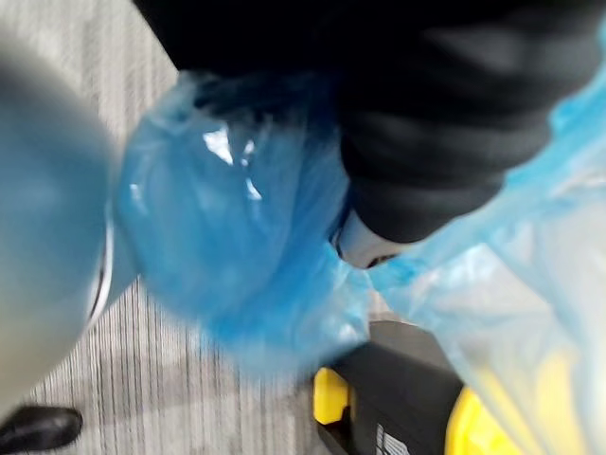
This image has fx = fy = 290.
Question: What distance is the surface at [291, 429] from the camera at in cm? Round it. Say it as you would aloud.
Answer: Sixty-six centimetres.

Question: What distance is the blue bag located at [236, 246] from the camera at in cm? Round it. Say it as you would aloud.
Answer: Twelve centimetres.

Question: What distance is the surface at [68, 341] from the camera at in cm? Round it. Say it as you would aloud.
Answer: Eighteen centimetres.

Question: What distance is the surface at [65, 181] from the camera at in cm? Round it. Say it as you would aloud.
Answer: Fifteen centimetres.

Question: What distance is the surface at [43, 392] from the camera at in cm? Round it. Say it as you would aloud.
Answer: Forty-five centimetres.

